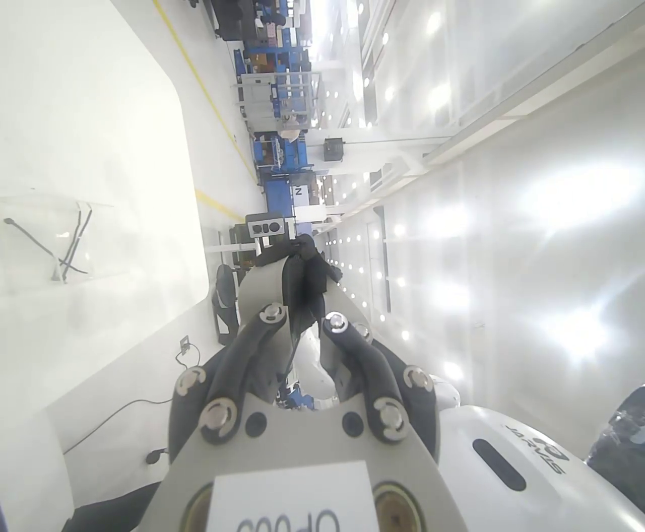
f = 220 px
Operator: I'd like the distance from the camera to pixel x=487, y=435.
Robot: Roughly 33.7 cm.
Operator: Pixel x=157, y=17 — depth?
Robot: Roughly 186.9 cm.
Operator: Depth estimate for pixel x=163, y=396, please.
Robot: Roughly 142.3 cm.
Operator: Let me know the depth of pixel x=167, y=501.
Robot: Roughly 4.8 cm.
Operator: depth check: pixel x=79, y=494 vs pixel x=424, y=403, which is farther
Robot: Pixel x=79, y=494.
